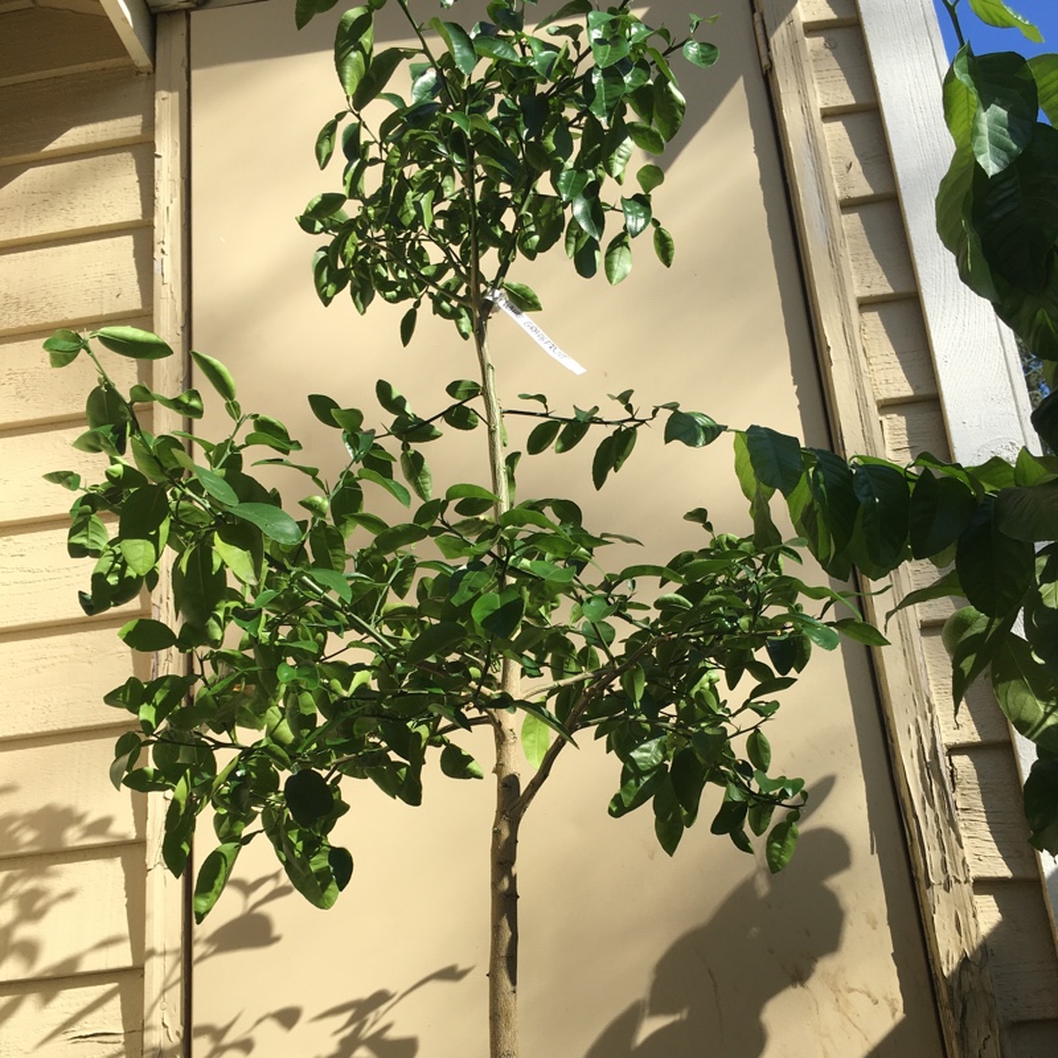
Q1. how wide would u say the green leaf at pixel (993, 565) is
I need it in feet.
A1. 0.2 feet

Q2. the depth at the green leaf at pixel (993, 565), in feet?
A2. 5.1 feet

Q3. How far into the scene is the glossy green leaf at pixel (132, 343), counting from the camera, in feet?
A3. 5.6 feet

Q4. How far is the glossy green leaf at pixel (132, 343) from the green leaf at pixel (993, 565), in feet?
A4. 2.7 feet

